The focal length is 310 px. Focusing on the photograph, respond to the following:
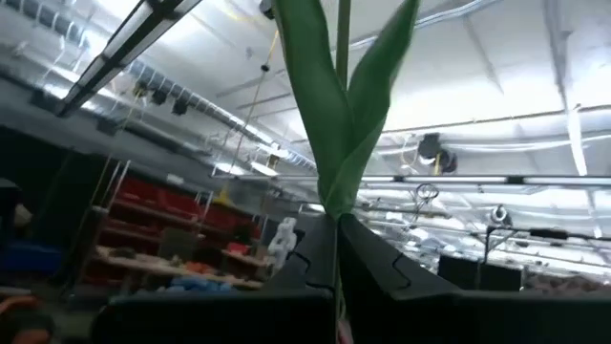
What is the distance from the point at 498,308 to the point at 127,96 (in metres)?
5.25

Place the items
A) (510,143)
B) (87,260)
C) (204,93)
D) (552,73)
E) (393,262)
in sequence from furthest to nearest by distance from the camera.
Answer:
1. (204,93)
2. (510,143)
3. (87,260)
4. (552,73)
5. (393,262)

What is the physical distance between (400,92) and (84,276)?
393.4 centimetres

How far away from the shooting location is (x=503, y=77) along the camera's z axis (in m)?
2.85

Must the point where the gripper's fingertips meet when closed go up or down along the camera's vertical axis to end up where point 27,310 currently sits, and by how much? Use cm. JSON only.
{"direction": "down", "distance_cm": 67.2}

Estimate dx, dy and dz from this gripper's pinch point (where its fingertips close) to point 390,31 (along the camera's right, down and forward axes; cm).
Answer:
(2.0, -7.1, 0.4)

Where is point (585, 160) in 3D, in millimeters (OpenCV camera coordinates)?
(3078, -148, 3366)

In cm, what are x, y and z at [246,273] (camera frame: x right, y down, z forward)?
(-74.7, 123.9, 379.9)

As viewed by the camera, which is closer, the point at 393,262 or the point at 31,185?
the point at 393,262

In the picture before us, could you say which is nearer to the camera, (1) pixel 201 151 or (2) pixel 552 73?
(2) pixel 552 73

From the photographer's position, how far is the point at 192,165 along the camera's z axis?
16.985 feet

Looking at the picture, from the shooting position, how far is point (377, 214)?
5146mm

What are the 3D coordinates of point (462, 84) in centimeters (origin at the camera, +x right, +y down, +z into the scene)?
(155.9, -89.1, 306.9)

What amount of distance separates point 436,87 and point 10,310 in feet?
11.93

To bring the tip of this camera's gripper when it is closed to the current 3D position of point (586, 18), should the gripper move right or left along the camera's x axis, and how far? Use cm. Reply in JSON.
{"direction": "right", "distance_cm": 194.9}

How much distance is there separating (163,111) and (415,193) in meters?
4.17

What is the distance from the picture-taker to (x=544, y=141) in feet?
11.43

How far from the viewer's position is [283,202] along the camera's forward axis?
17.903 ft

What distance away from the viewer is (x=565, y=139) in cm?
337.0

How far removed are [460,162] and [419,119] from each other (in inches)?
38.29

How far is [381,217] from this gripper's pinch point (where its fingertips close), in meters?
5.20

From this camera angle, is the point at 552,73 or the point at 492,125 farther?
the point at 492,125

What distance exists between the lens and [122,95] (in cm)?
441.1

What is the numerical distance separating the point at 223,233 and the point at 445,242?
3.31 m

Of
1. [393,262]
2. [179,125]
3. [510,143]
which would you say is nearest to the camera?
[393,262]

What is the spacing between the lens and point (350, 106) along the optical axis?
0.355 feet

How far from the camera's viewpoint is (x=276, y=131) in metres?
5.01
